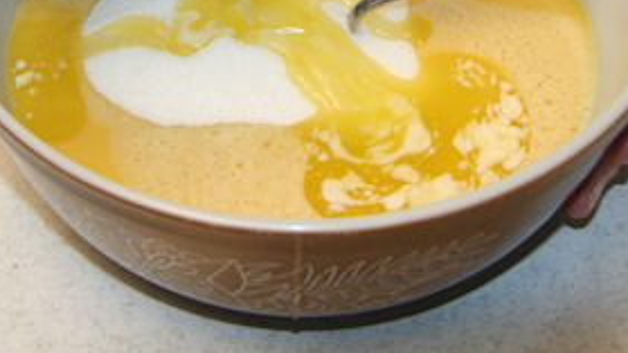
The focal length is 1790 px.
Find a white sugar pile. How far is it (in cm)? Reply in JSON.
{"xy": [230, 59], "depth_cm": 66.8}
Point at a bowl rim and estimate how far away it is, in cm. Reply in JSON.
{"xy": [422, 212], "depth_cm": 51.3}
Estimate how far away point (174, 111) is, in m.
0.647
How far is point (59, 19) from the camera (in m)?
0.697
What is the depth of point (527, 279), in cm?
61.4
